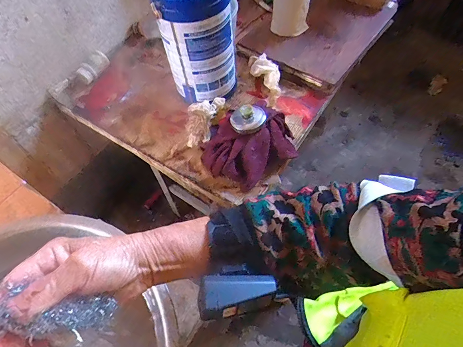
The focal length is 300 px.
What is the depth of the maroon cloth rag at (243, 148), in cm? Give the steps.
Endpoints: (207, 169), (284, 114)
True size: about 16.3 cm
Size in the image = sqrt((284 - 207)^2 + (169 - 114)^2) = 95 px
Distance from the camera = focal length * true size / size in the image = 300 * 16.3 / 95 = 51.5 cm
